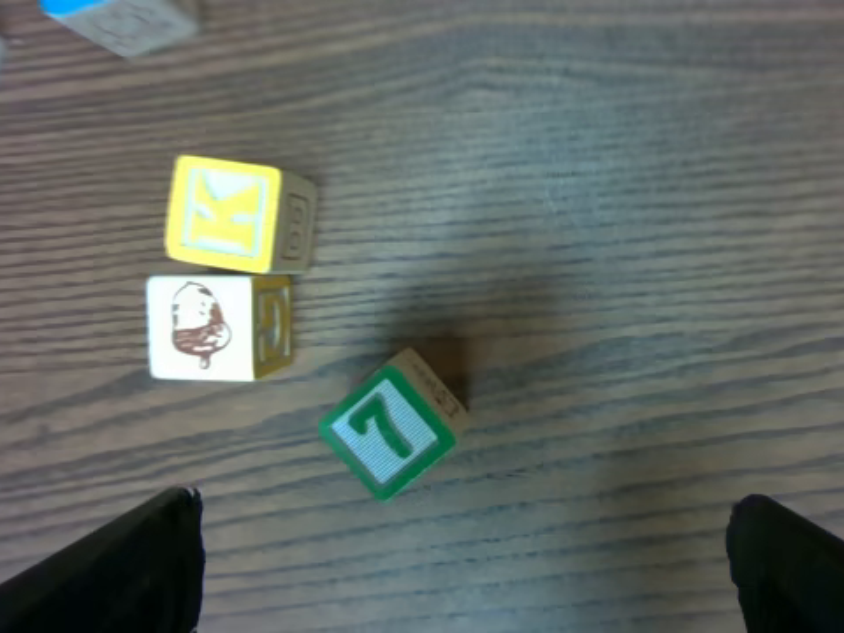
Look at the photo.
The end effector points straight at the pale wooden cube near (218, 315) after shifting 7.3 centimetres to the left and 0.5 centimetres up.
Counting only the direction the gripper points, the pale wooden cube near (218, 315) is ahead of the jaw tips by 7.1 centimetres.
